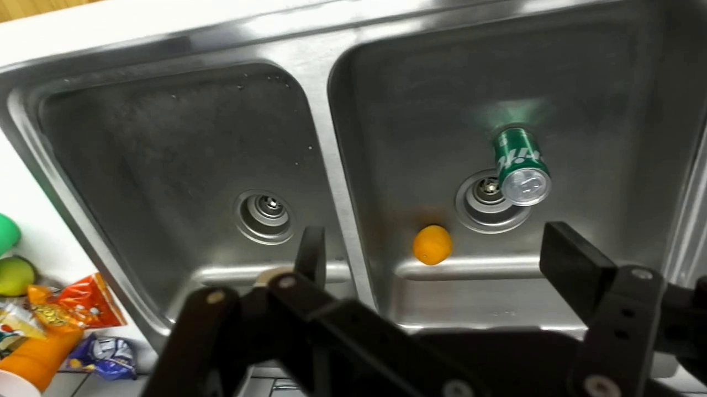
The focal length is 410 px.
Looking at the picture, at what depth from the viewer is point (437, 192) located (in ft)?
1.937

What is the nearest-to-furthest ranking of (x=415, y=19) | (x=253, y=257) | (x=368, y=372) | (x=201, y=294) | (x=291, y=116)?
(x=368, y=372) < (x=201, y=294) < (x=415, y=19) < (x=291, y=116) < (x=253, y=257)

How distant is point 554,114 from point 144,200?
2.089 feet

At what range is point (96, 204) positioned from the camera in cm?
60.6

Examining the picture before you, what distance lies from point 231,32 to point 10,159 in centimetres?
40.9

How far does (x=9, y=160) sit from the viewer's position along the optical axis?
57.2 cm

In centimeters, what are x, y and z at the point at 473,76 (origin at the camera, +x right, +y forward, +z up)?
(14.2, 49.1, 14.8)

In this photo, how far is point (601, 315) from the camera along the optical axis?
92 millimetres

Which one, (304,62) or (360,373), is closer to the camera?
(360,373)

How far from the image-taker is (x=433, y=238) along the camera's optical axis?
1.987ft

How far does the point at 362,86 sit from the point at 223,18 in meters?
0.178

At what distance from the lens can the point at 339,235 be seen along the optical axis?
0.658 m

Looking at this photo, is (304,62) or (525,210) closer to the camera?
(304,62)

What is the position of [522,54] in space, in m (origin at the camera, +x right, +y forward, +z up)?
(0.192, 0.467, 0.167)

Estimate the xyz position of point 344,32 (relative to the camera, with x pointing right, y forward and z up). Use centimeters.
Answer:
(-1.1, 39.5, 16.2)

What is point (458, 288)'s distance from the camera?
0.642 m

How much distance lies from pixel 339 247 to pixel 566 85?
399 mm

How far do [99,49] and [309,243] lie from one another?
0.450 m

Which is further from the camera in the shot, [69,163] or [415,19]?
[69,163]

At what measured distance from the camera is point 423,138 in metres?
0.546

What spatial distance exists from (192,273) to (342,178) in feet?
1.429

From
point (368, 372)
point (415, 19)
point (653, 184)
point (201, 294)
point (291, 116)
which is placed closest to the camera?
point (368, 372)

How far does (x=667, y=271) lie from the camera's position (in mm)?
467
